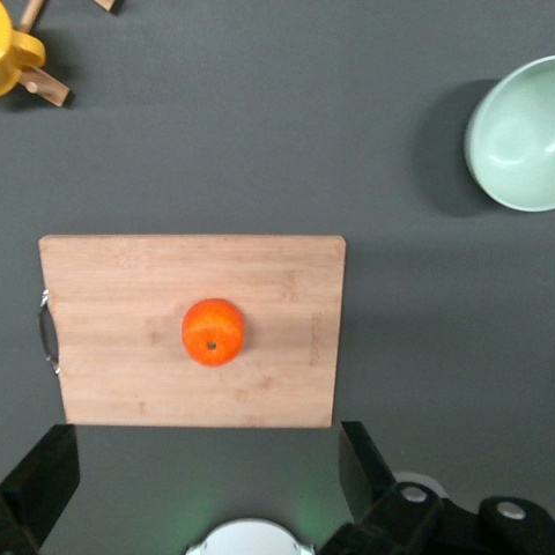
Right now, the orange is 0.291m from the gripper tips.
